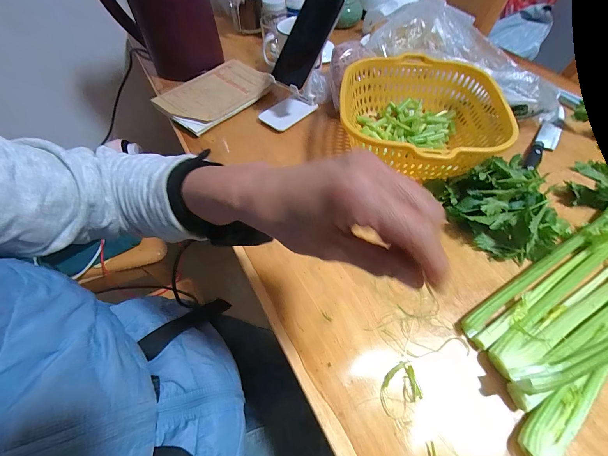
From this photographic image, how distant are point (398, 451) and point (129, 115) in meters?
1.258

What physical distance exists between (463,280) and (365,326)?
13.8 centimetres

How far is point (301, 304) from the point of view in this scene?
1.035ft

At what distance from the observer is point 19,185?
20.7cm

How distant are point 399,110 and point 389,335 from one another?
1.292 feet

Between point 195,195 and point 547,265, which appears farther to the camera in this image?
point 547,265

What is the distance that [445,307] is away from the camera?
31.5 cm

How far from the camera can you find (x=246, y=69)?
59.5 centimetres

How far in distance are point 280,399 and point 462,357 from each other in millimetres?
262

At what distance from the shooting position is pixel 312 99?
536mm

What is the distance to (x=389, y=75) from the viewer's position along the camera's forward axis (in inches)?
19.33

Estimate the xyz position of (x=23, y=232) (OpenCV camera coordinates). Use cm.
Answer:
(-22.0, 0.4, 21.4)

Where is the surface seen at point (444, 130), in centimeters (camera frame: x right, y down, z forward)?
(24.1, -16.7, 46.8)

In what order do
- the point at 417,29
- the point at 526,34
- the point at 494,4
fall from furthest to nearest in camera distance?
the point at 526,34 > the point at 494,4 > the point at 417,29

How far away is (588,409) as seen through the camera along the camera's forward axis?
24.8 cm

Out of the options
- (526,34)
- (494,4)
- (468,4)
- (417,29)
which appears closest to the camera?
(417,29)

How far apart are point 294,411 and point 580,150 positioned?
25.61 inches

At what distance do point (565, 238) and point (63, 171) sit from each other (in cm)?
57.3

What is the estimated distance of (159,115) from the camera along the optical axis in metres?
1.012

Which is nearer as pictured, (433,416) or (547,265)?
(433,416)

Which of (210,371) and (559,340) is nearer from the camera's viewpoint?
(559,340)

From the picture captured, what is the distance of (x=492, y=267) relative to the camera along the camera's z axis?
0.344 m

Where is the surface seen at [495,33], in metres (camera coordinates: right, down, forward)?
(0.992, -1.007, 1.409)
